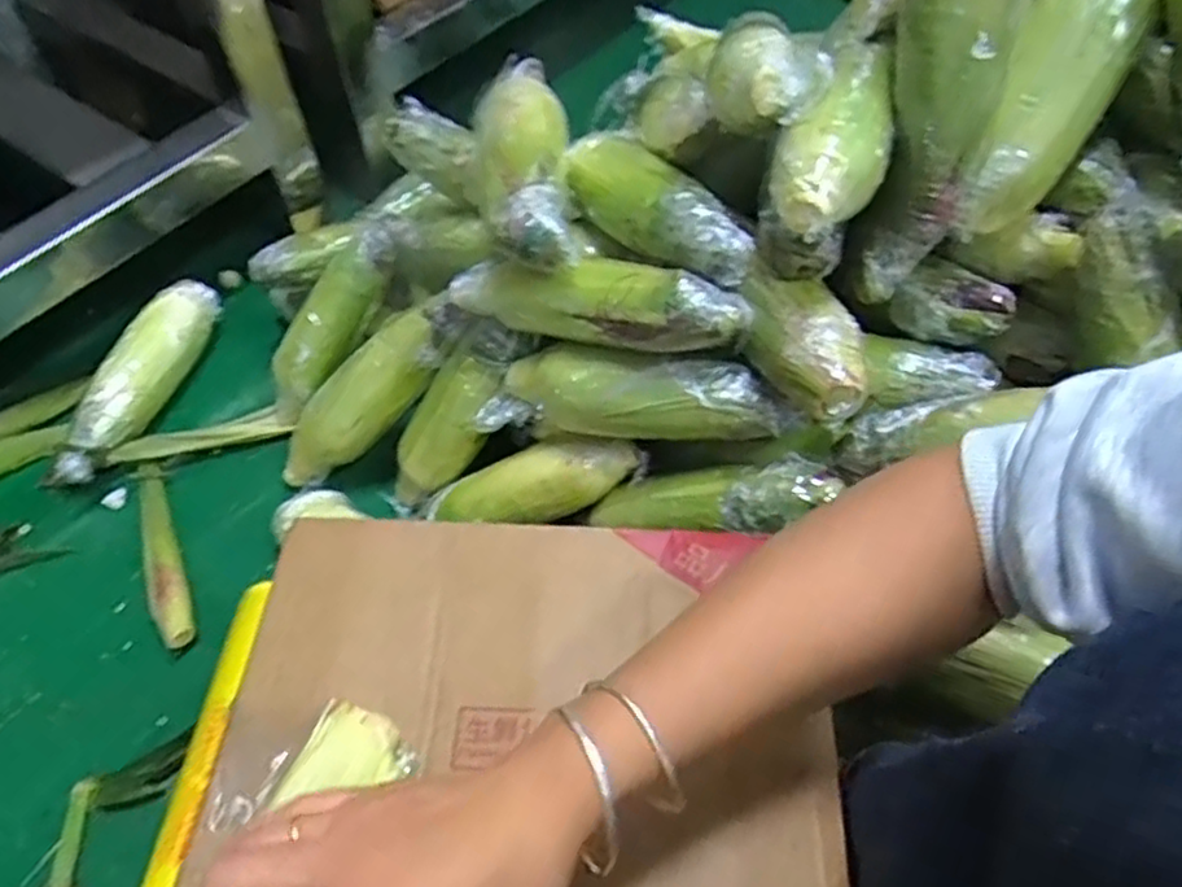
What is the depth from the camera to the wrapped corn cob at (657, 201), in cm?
57.4
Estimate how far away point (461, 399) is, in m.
0.654
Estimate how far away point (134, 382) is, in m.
0.780
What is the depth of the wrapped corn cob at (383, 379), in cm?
69.4
